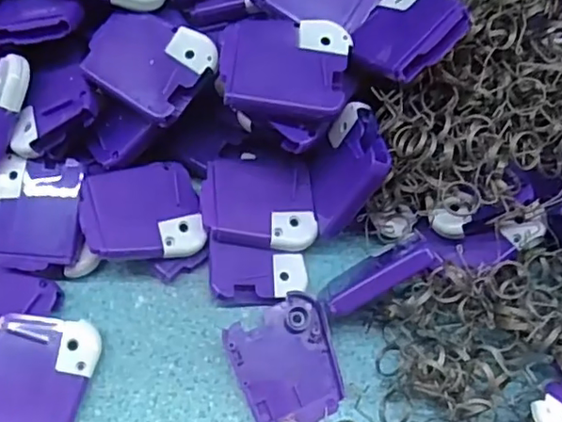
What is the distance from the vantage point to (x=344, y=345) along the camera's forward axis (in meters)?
0.31

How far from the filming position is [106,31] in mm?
311

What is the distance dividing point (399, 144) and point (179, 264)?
134 millimetres

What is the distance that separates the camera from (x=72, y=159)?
32.0cm

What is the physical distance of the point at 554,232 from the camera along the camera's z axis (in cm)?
29.8

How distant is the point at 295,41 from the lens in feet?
0.94

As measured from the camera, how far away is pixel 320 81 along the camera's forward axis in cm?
28.3

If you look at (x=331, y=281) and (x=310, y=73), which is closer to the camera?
(x=310, y=73)

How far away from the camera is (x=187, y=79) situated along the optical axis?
30.4 cm

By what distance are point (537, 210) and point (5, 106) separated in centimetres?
27.9

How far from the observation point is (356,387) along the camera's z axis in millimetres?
298

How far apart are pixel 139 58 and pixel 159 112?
3.3 centimetres

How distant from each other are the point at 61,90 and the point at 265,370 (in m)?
0.18

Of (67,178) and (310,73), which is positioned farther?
(67,178)

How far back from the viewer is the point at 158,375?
30.3cm

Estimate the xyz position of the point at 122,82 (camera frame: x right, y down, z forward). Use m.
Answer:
(-0.082, -0.067, 0.305)

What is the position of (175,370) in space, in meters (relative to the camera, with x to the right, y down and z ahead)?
(-0.054, 0.082, 0.304)

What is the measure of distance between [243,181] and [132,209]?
0.06 m

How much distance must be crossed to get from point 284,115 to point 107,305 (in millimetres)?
142

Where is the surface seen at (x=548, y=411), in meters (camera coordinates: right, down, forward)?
(0.118, 0.088, 0.259)
